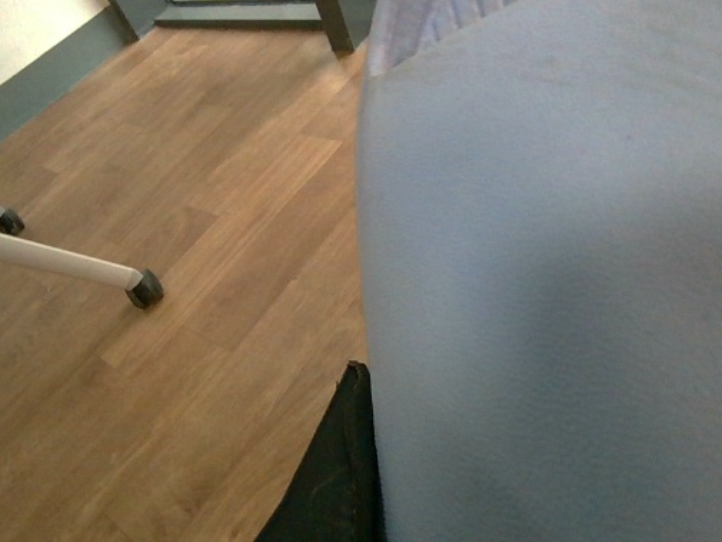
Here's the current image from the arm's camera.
Relative to the camera, is point 343,316 farther off than point 177,149? (Y/N) -> N
what depth is point 259,414 at
Answer in inches. -> The distance between the lens and point 259,414 is 26.3 inches.
depth from camera for point 80,218
Answer in inches. -> Seen from the camera, point 80,218 lies at a depth of 42.7 inches.
From the camera, how far is point 179,173 (inches)? -> The camera is separated from point 179,173 by 43.0 inches.
Measure the straight-line distance from point 179,173 to point 175,321. Answer in inches. -> As the crow flies, point 179,173 to point 175,321 is 15.3 inches.
Guess how far point 175,321 is from the lens. Answer in inches. -> Point 175,321 sits 32.2 inches from the camera.
What's the straight distance from point 177,149 over to point 185,246 (inches)? -> The direct distance between point 177,149 and point 185,246 works out to 12.7 inches.
What's the camera's distance to point 185,246 (inches)? -> Point 185,246 sits 36.7 inches from the camera.
